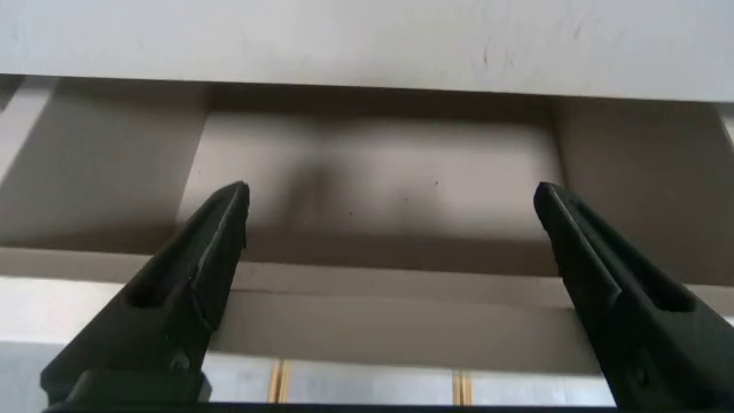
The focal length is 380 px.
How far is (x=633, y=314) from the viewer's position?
0.267 ft

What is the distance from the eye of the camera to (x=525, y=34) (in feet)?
0.400

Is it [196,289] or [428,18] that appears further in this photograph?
[428,18]

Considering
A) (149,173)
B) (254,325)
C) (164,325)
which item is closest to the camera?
(164,325)

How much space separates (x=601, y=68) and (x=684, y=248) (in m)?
0.127

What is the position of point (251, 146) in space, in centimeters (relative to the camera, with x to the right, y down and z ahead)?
(-9.9, -5.2, 32.8)

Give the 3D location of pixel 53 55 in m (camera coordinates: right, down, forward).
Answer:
(-0.119, -0.057, 0.143)

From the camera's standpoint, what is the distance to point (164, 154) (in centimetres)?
27.2

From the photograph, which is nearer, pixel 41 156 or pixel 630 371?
pixel 630 371

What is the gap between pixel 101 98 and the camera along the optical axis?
0.691 feet

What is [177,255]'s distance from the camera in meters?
0.090

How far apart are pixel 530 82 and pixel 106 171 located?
22.6 cm

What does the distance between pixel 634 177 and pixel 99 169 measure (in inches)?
12.45

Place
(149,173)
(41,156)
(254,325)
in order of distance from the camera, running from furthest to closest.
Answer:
(149,173), (41,156), (254,325)

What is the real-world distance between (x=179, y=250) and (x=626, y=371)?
0.107 metres

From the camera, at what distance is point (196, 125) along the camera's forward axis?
31.6 cm

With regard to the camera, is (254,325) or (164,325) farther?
(254,325)

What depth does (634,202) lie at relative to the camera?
0.227 m

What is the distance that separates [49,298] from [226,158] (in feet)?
0.707

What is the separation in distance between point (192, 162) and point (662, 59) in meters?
0.307

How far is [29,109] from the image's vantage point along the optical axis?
0.568 ft

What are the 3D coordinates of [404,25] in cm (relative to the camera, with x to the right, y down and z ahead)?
(1.3, -5.8, 12.1)

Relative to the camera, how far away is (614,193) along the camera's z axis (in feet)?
0.801
